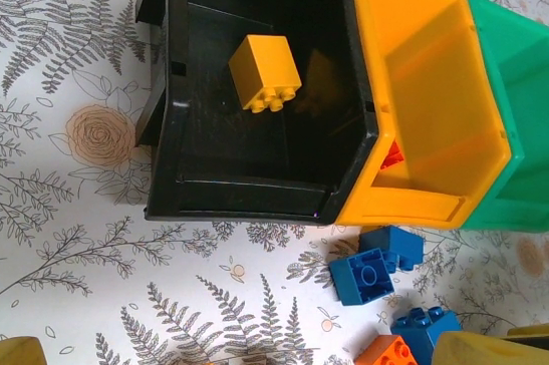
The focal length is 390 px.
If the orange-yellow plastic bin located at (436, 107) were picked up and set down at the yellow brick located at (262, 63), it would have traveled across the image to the left.
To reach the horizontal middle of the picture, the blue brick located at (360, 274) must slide left.
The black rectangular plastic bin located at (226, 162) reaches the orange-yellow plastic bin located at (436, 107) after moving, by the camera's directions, 6.6 inches right, 2.0 inches up and 2.0 inches forward.
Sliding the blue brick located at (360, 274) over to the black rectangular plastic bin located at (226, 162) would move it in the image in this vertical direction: up.
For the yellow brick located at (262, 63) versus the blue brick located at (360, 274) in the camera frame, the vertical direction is up.
